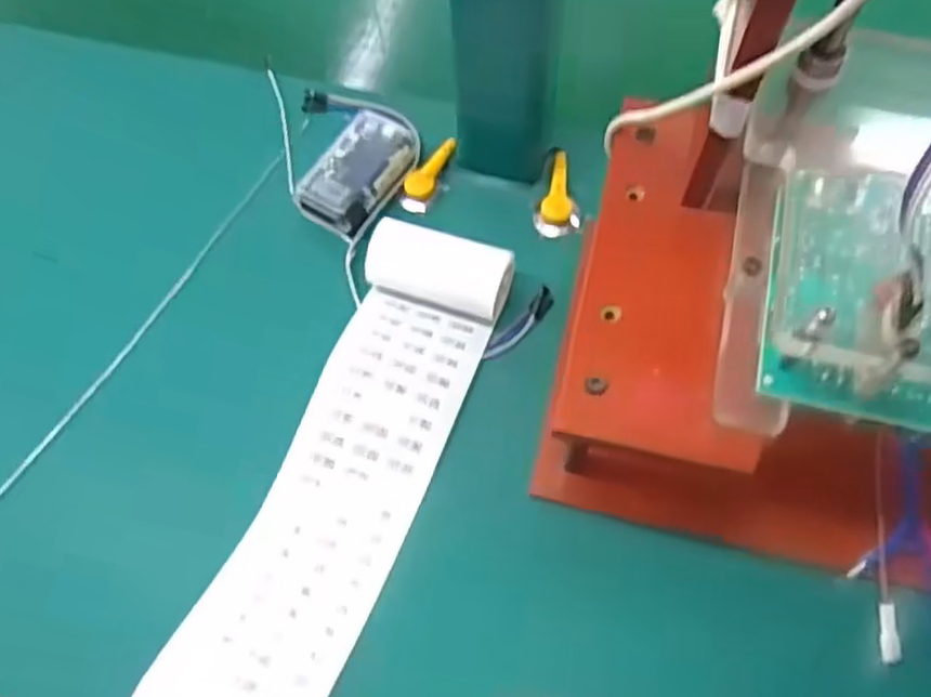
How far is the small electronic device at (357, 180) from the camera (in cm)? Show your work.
Opposite edges: (398, 121), (315, 220)
Real size ≈ 6.9 cm
Apparent size = sqrt((398 - 315)^2 + (220 - 121)^2) = 129 px
Focal length ≈ 810 px
Distance = focal length * real size / apparent size = 810 * 6.9 / 129 = 43.3 cm
